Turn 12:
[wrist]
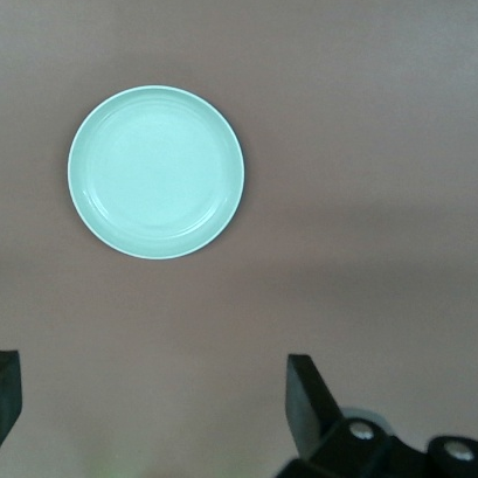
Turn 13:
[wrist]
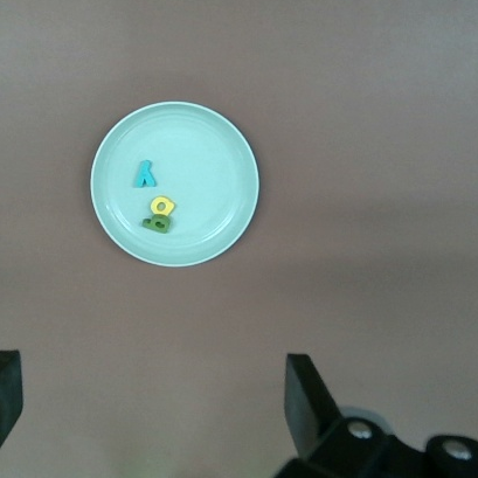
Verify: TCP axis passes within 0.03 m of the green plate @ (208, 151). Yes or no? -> No.
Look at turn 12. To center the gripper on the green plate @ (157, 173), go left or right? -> Left.
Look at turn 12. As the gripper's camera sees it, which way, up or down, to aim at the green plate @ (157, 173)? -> Up.
